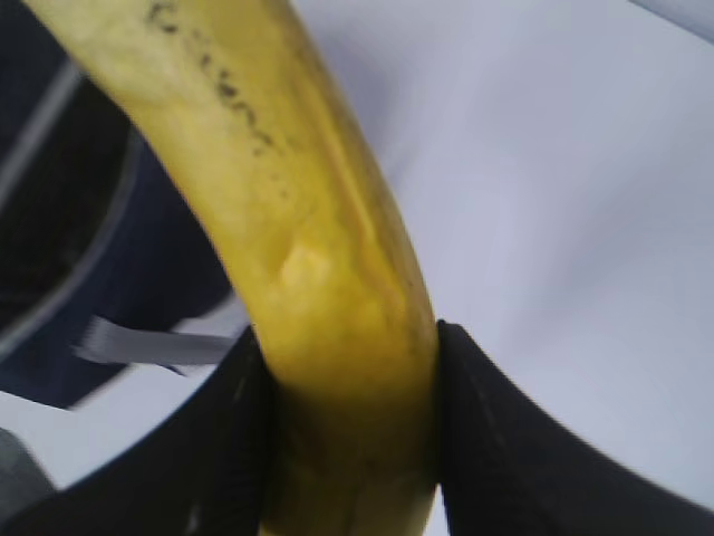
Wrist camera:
Compare the depth of the spot at pixel column 409, row 103 and the banana @ column 301, row 256; which is closer to the camera?
the banana @ column 301, row 256

For this image, determine the depth of the spot at pixel column 510, row 217. [mm]
400 millimetres

Which is farther out, the spot at pixel column 372, row 351 or the spot at pixel column 334, row 60?
the spot at pixel column 334, row 60

Give me the range from the camera to the spot at pixel column 528, row 438. [mm]
76 millimetres

Give the depth of the spot at pixel column 211, row 419 relative to the camera. [mm]
81 millimetres

